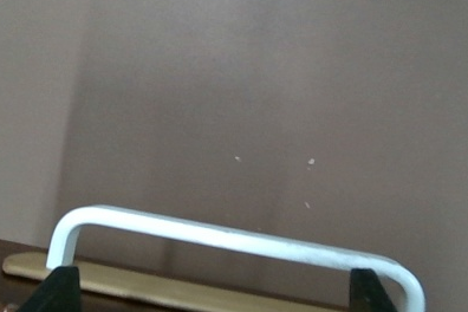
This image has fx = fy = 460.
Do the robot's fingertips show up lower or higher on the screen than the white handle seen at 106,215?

lower

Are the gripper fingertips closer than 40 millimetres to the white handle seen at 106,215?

no

